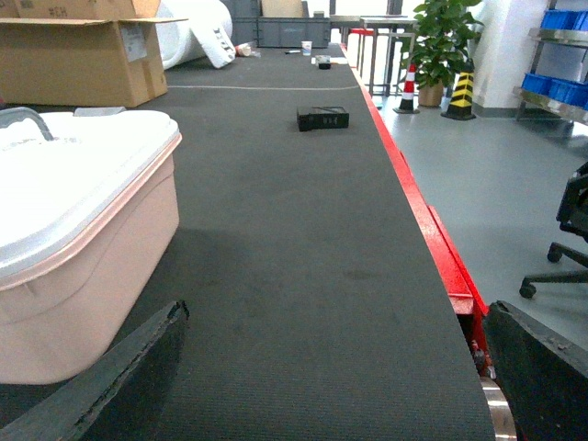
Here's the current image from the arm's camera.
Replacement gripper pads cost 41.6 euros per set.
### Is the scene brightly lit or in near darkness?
The scene is brightly lit, with plenty of light on the floor and background.

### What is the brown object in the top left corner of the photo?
It is a cardboard box.

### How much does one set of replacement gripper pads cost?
41.6 euros

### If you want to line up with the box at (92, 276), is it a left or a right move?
Left.

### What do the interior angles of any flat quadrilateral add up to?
They add up to 360 degrees.

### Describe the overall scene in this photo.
A long, dark work surface with a red edge stretches away from the camera in what looks like a workshop or lab. A pale pinkish container with a white interior or cover sits on the left, with packaging further back. On the right are a grey floor, a leafy plant, striped safety markers and shelves holding blue bins.

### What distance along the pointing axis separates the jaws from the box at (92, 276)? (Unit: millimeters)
Approx. 159 mm.

